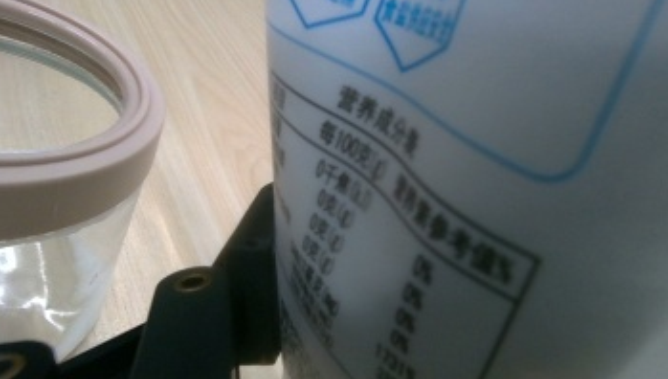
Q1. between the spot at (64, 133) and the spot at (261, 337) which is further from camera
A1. spot at (64, 133)

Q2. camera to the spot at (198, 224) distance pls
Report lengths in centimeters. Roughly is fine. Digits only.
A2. 21

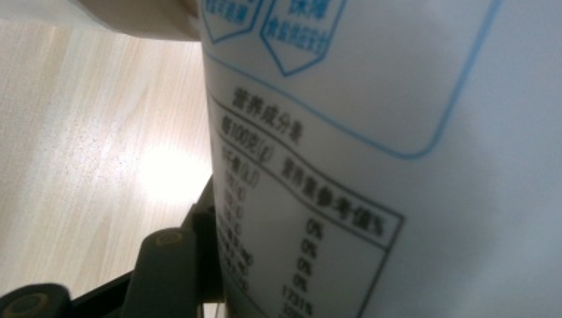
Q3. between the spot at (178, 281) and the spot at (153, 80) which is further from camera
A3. spot at (153, 80)

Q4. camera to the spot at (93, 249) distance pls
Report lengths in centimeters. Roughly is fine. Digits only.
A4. 21

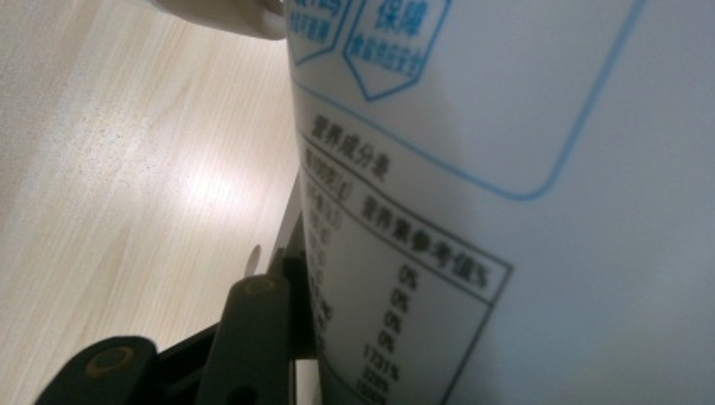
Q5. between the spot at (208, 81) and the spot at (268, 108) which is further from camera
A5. spot at (268, 108)

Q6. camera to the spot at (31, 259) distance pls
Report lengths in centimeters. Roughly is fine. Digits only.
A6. 14

